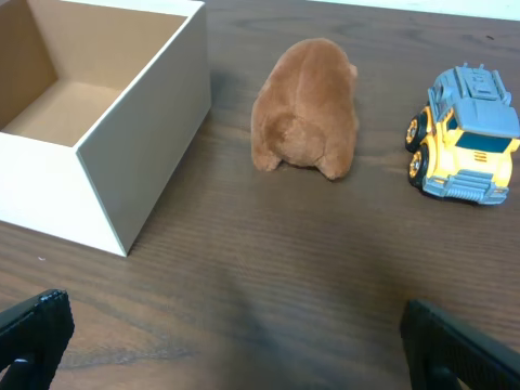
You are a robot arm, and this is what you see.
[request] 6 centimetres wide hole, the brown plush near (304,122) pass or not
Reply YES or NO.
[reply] NO.
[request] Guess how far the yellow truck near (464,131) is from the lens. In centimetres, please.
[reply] 23.8
